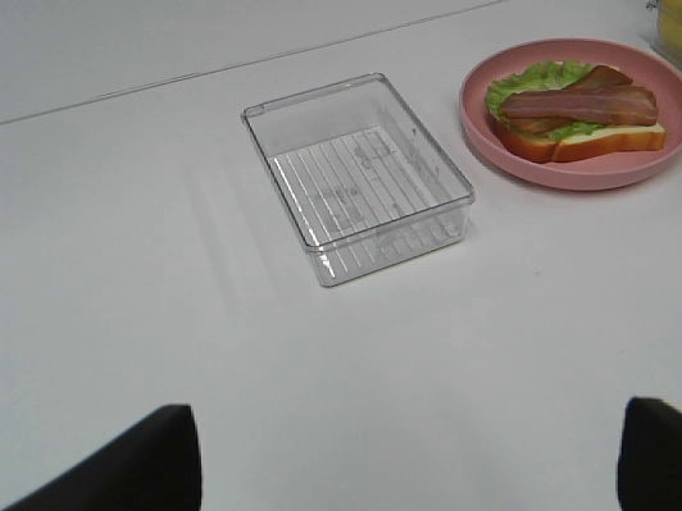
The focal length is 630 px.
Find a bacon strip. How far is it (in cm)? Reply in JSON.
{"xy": [619, 103], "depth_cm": 55.4}
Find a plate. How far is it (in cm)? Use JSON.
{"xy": [619, 169], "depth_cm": 54.8}
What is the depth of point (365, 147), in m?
0.588
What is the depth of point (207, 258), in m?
0.502
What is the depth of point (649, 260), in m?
0.484
